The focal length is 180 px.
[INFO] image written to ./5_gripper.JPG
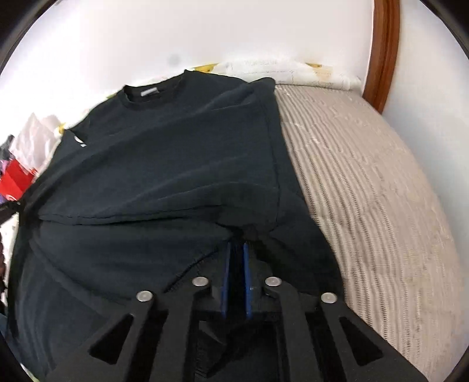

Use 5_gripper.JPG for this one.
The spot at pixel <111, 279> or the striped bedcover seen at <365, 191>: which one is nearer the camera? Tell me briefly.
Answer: I'd say the spot at pixel <111, 279>.
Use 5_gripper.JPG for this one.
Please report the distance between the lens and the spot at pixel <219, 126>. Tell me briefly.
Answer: Roughly 20.5 cm.
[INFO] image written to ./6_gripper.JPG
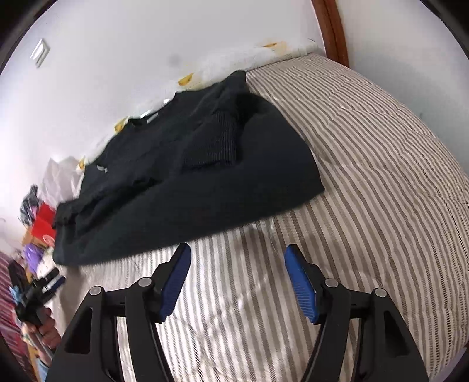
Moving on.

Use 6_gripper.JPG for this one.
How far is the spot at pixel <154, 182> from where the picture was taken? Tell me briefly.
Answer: About 17.5 cm from the camera.
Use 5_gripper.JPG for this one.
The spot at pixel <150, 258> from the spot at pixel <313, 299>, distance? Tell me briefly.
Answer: ~12.0 cm
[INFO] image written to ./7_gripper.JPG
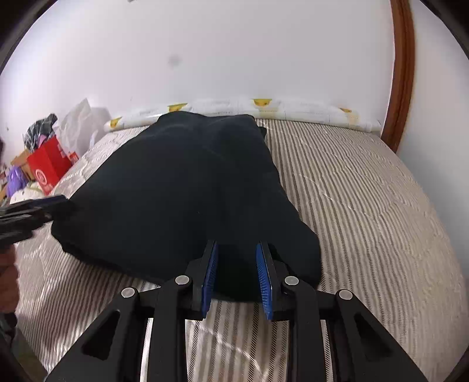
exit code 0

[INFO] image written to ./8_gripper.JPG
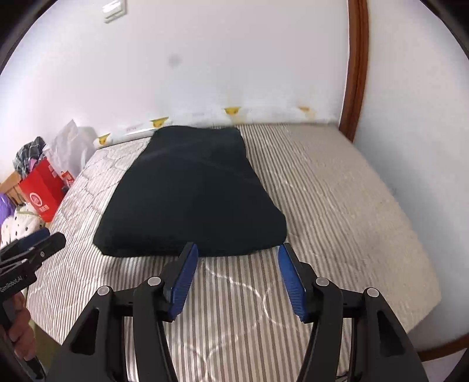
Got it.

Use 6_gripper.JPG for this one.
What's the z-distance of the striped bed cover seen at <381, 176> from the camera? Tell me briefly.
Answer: It's roughly 14.3 cm from the lens.
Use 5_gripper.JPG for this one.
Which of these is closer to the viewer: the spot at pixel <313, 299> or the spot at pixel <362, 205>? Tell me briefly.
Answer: The spot at pixel <313, 299> is closer.
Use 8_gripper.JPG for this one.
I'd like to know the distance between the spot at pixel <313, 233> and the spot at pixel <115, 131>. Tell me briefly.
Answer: About 68.8 cm apart.
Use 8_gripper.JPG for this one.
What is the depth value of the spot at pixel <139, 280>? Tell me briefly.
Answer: I'd say 22.0 cm.
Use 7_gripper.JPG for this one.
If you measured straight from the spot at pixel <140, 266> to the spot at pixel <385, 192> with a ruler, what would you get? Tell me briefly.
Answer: Approximately 33.6 cm.
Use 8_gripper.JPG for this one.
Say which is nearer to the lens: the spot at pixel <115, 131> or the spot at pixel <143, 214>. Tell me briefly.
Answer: The spot at pixel <143, 214> is nearer.
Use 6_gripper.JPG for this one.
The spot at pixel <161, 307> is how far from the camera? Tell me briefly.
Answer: Close to 6.4 cm.
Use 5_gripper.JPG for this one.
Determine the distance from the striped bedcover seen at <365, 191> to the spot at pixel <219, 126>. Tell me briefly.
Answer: Looks like 18.6 cm.
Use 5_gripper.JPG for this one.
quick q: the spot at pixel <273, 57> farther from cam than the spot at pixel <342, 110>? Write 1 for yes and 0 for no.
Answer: 1
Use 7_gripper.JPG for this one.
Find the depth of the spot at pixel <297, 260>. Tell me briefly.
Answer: Close to 12.0 cm.
